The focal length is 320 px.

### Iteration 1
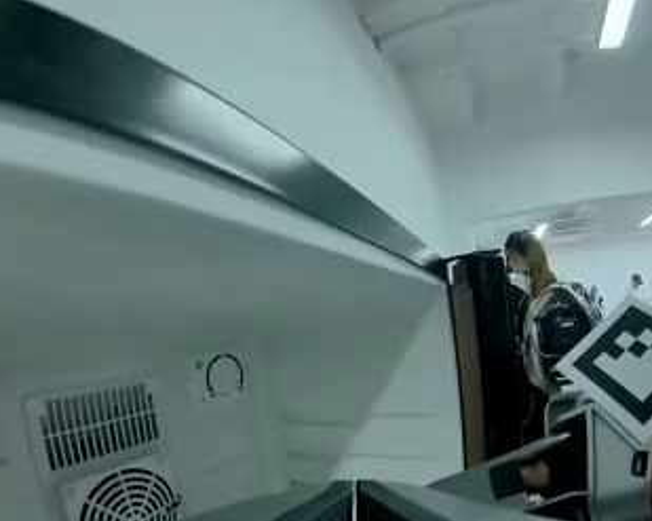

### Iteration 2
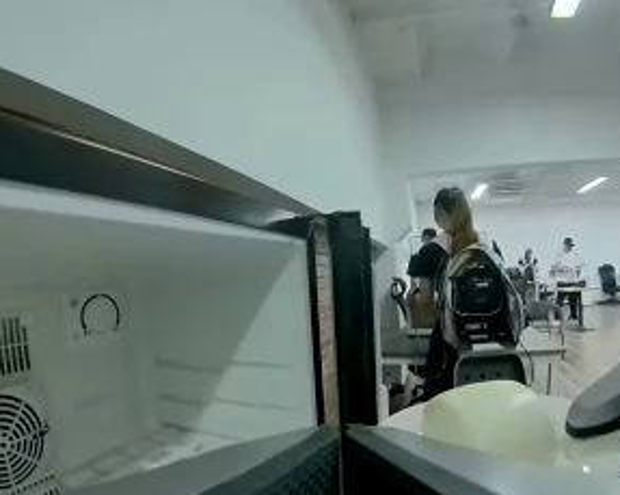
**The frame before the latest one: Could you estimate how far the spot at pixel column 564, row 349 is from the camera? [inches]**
40.8 inches.

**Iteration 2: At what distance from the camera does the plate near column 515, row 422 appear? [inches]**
5.3 inches.

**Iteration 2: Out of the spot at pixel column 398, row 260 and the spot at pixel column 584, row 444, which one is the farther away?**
The spot at pixel column 398, row 260.

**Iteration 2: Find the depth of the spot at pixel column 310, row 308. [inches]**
11.2 inches.

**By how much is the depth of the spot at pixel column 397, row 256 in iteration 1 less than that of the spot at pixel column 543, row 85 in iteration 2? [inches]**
94.6 inches.

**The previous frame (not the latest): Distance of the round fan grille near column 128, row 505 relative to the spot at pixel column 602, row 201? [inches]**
142.9 inches.

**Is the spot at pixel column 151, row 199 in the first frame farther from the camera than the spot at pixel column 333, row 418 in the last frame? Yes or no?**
No.

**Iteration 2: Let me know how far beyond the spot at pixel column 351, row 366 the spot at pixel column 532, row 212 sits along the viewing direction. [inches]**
151.2 inches.

